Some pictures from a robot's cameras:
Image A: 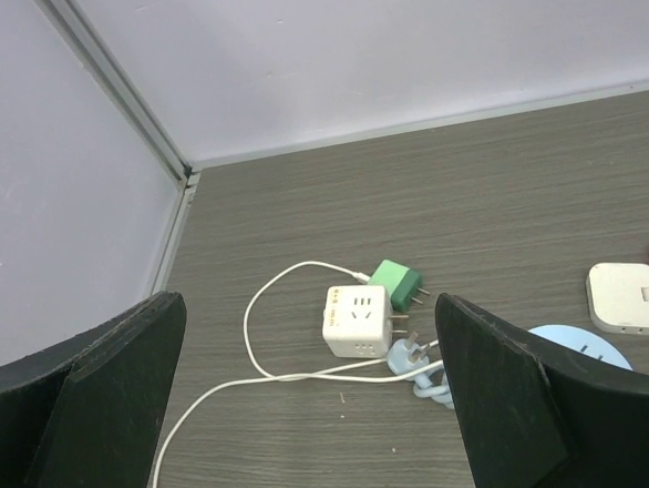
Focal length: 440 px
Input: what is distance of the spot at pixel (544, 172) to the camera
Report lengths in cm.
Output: roughly 51cm
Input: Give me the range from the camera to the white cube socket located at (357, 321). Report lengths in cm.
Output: roughly 39cm
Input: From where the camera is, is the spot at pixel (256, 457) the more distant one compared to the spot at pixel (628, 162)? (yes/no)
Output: no
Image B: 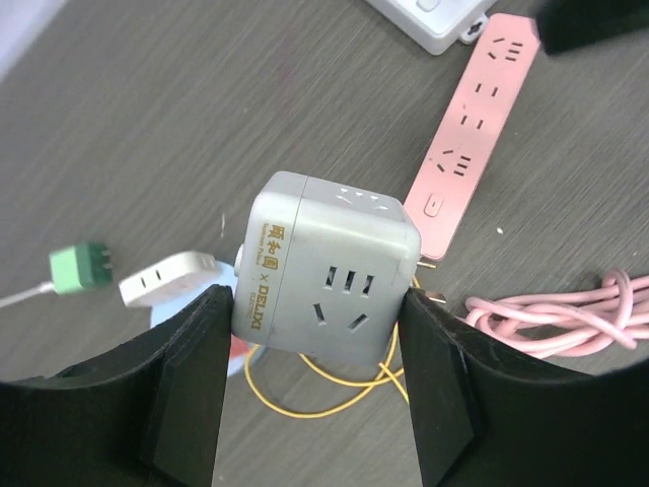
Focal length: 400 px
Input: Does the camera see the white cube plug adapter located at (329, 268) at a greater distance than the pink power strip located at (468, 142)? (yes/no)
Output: no
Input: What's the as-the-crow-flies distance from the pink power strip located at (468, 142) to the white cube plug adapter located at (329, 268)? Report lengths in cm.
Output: roughly 22cm
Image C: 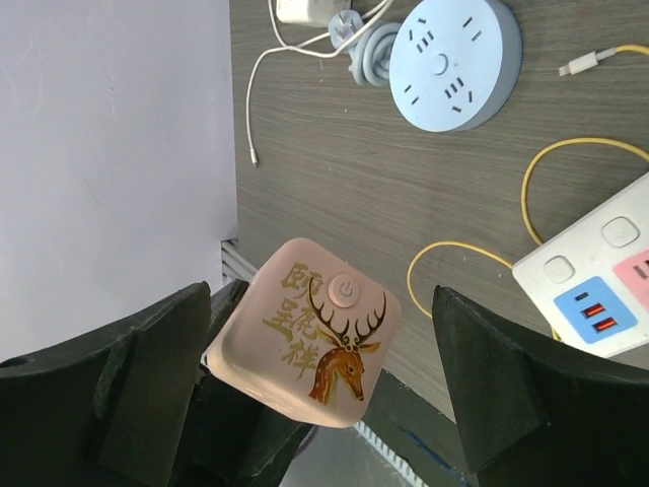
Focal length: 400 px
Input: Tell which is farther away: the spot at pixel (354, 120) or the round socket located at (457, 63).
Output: the spot at pixel (354, 120)
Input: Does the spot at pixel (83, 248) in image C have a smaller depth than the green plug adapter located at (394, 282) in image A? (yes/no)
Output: no
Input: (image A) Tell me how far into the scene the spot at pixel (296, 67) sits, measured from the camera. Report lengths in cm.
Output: roughly 59cm
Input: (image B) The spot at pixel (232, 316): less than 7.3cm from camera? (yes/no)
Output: no
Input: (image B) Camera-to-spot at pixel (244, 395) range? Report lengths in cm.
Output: roughly 34cm
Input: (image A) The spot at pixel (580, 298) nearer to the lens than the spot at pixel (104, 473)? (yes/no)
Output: no
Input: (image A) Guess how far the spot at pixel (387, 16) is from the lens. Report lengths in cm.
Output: roughly 53cm
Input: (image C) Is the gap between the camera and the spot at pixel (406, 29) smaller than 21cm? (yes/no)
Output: no
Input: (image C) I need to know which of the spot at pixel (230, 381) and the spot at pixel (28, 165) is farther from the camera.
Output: the spot at pixel (28, 165)
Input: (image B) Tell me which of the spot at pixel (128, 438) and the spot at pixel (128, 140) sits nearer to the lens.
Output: the spot at pixel (128, 438)
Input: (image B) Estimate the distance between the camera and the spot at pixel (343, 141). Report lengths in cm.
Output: roughly 35cm
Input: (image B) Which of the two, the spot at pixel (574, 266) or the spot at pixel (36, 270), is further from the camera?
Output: the spot at pixel (36, 270)
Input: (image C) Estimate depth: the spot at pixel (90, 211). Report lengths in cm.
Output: roughly 64cm
